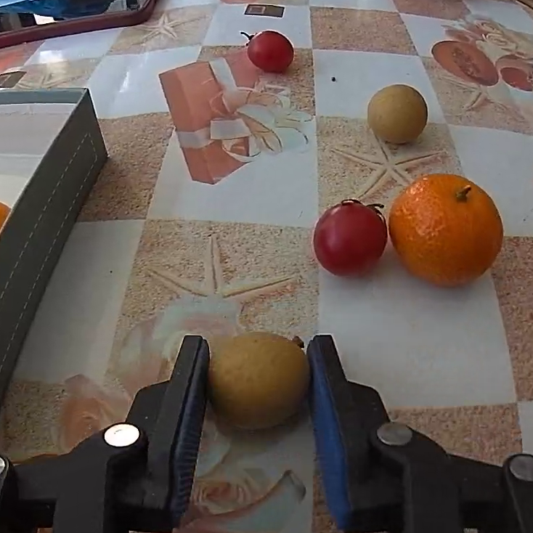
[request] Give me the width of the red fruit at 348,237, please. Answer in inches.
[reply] Something like 0.9 in.
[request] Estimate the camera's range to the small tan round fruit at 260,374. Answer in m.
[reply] Roughly 0.103 m.
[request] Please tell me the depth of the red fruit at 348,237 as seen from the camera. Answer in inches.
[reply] Around 5.2 in.
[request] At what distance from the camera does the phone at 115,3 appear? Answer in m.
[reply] 0.286 m.
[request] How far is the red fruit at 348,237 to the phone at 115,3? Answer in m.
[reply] That's roughly 0.266 m.
